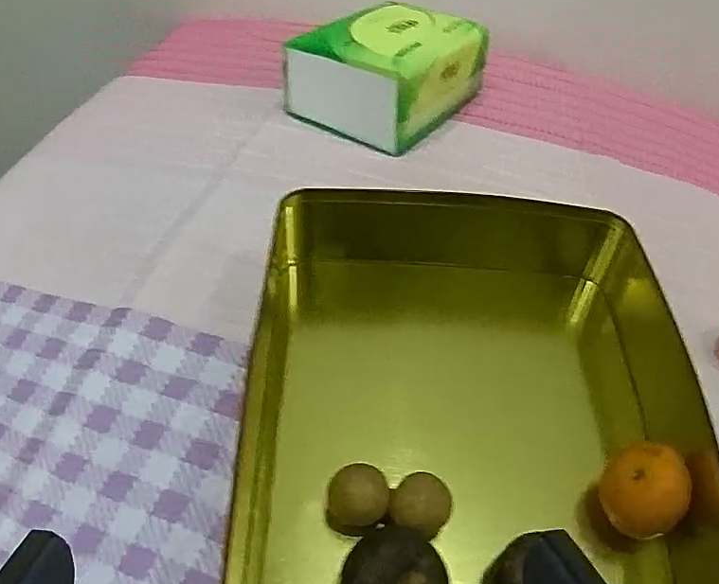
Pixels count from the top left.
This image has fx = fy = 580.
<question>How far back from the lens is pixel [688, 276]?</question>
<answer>321 mm</answer>
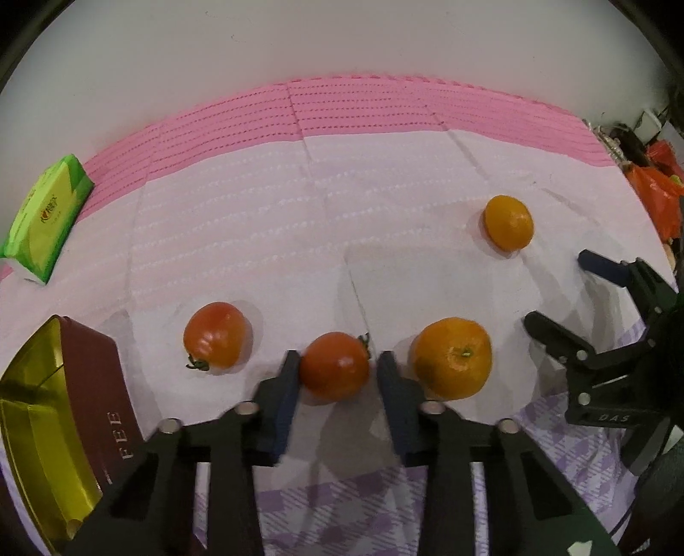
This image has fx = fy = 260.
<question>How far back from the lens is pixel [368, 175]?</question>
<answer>182 mm</answer>
